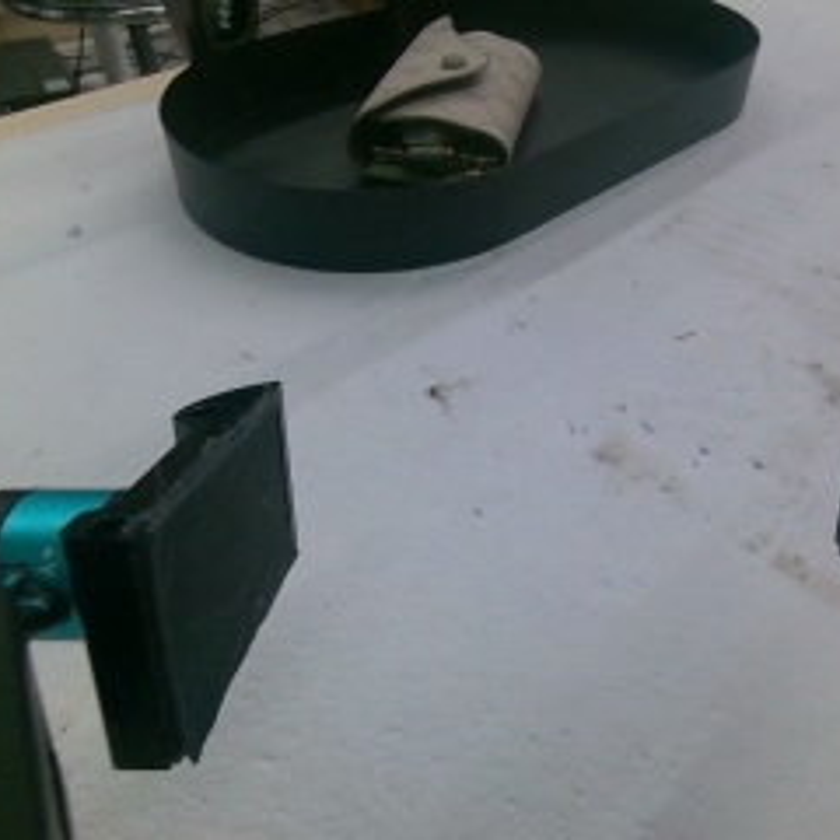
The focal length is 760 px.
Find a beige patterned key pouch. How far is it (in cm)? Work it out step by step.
Location: (442, 117)
Opposite edges: (380, 87), (516, 134)
Apparent span = √((516 − 380)² + (134 − 87)²) = 144 px
Actual span ≈ 5.5 cm
Distance from the camera = focal length × actual span ÷ apparent span = 760 × 5.5 ÷ 144 = 29.0 cm
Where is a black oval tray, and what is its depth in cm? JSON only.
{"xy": [645, 61], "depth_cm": 41.0}
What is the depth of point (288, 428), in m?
0.200
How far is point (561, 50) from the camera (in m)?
0.420
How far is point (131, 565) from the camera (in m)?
0.069
